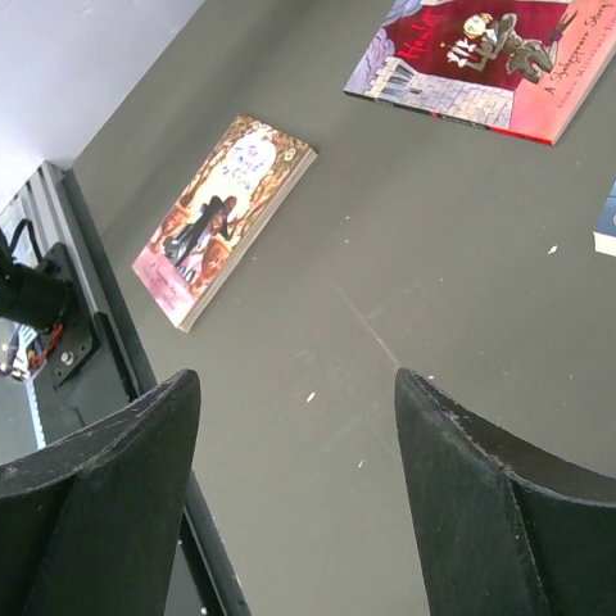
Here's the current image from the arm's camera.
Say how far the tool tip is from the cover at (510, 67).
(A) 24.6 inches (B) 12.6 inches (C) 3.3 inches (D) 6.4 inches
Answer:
B
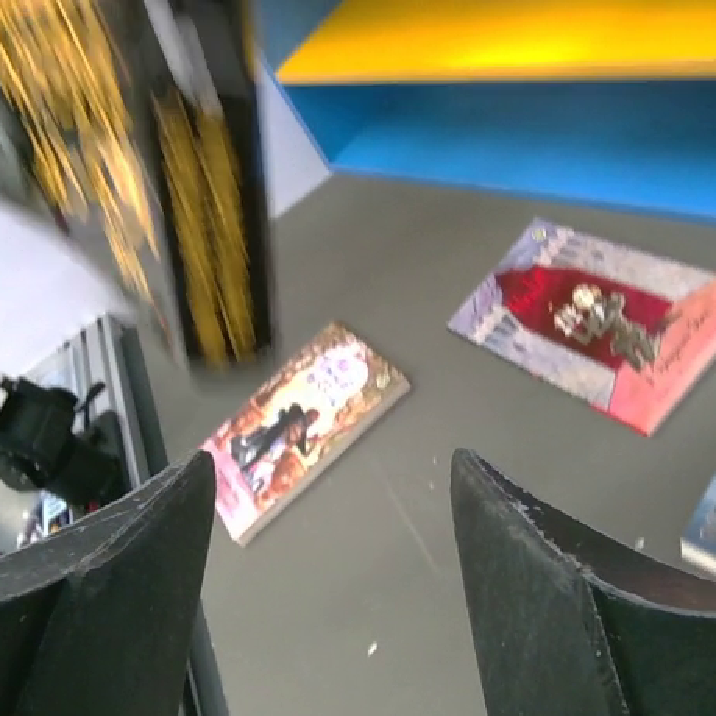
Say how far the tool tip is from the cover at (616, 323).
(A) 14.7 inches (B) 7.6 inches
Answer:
A
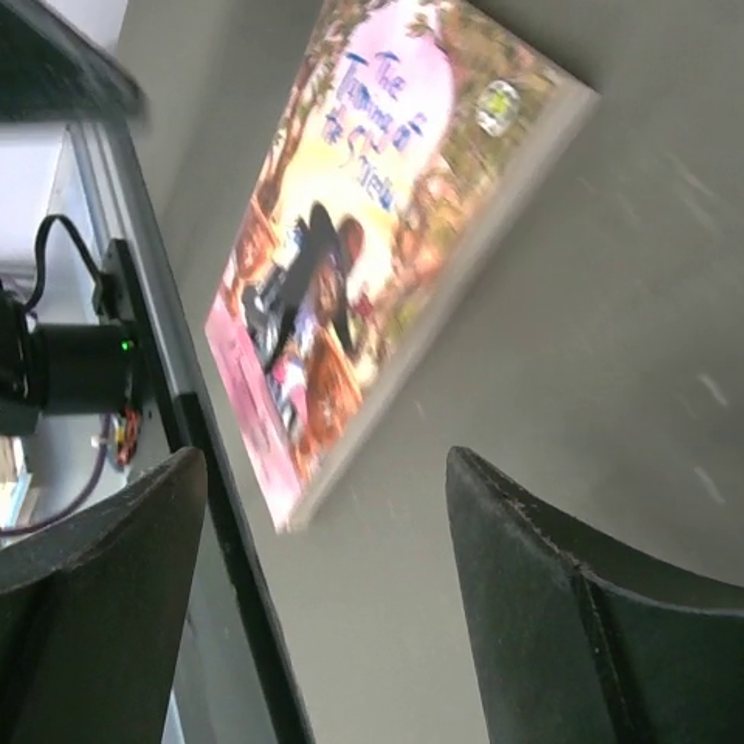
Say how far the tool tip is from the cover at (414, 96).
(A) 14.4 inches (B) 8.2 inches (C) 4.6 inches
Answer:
C
